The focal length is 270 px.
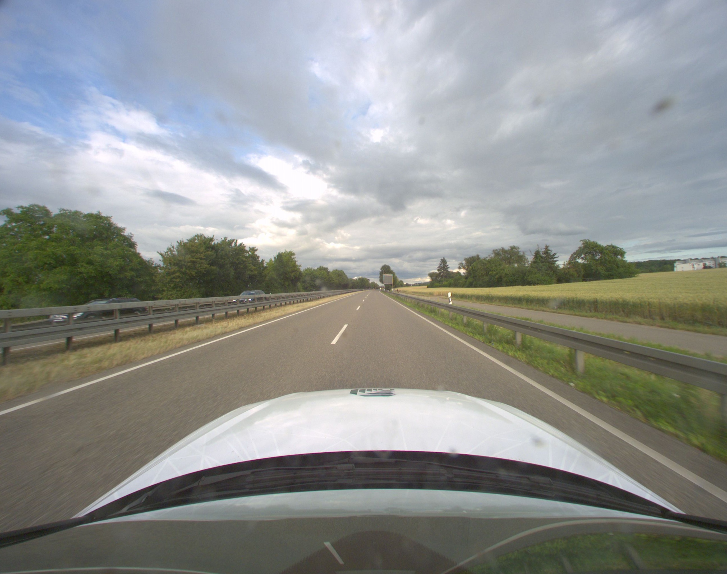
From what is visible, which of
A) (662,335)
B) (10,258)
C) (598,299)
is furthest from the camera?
(10,258)

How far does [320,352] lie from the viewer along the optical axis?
6672 mm

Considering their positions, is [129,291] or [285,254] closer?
[129,291]

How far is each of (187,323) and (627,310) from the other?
70.1 ft

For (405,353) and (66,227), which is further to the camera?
(66,227)

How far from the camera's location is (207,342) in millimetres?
7896

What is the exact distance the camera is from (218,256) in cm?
3533

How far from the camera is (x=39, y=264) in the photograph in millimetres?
21624

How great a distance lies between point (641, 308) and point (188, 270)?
122 feet

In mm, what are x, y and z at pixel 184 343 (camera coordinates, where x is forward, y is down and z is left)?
(7572, 1593, 5120)

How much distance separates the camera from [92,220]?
26285mm

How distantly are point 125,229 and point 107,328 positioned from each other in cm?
2803

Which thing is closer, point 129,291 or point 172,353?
point 172,353

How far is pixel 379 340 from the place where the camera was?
25.7ft

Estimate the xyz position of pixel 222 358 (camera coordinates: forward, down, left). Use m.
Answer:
(6.06, 1.61, 3.26)

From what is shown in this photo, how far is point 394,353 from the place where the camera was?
20.8ft

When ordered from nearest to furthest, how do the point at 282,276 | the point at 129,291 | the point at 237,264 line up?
1. the point at 129,291
2. the point at 237,264
3. the point at 282,276

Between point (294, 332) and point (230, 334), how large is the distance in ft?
7.24

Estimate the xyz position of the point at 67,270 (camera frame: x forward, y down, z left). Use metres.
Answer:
(22.59, -1.23, 25.01)

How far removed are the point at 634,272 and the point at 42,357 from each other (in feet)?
311

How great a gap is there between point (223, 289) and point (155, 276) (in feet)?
29.7

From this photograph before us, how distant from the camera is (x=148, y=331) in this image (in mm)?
10646

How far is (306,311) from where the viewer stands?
18239 millimetres
